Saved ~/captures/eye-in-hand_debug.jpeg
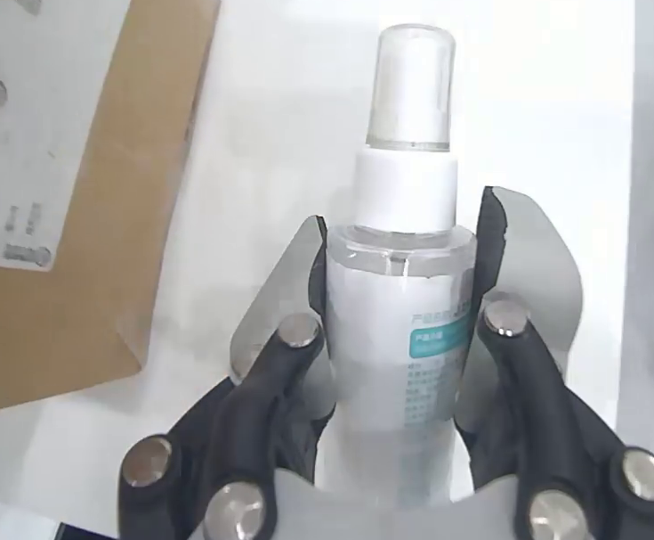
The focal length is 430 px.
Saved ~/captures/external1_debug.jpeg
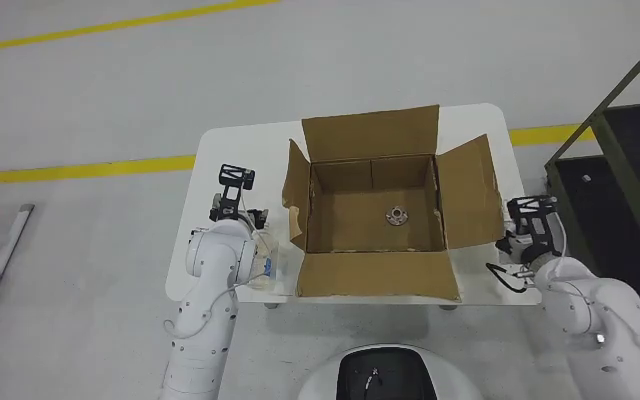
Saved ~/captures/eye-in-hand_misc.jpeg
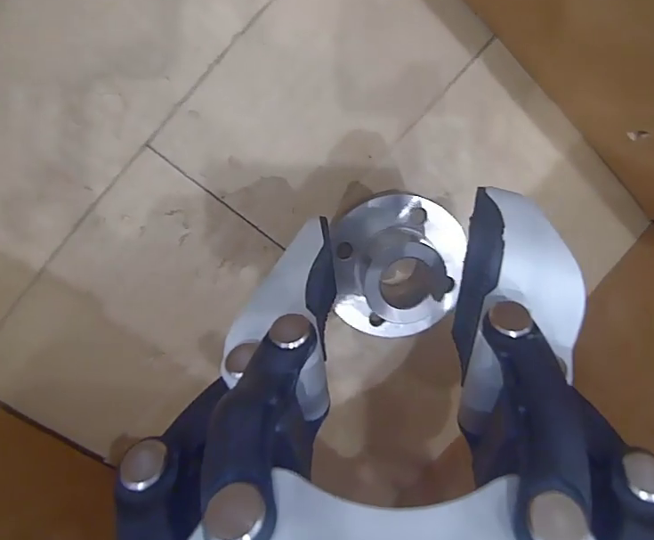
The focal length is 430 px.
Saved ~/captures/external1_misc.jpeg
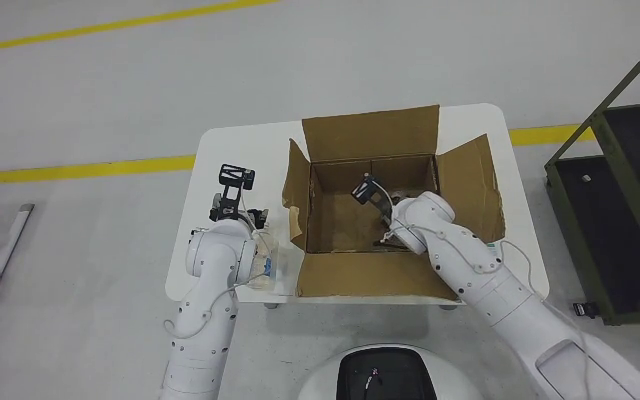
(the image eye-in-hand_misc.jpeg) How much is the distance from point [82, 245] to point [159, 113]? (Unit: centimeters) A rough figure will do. A straight line from point [82, 245] to point [159, 113] would be 5 cm long.
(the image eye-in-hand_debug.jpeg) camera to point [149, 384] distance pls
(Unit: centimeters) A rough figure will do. Relative to the camera, point [149, 384] sits at a depth of 26 cm.
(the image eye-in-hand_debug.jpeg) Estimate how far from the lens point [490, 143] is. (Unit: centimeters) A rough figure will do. Point [490, 143] appears at a camera distance of 21 cm.
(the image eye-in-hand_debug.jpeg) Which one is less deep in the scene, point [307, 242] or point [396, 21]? When point [307, 242] and point [396, 21] are compared by distance to the camera, the closer is point [307, 242].
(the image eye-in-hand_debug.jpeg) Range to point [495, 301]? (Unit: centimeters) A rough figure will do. Relative to the camera, point [495, 301] sits at a depth of 9 cm.
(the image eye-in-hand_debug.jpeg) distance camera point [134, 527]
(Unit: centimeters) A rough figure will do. Seen from the camera, point [134, 527] lies at a depth of 7 cm.
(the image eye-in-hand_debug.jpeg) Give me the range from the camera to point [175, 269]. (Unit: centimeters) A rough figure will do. Point [175, 269] lies at roughly 26 cm from the camera.
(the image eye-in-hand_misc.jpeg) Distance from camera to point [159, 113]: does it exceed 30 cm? no
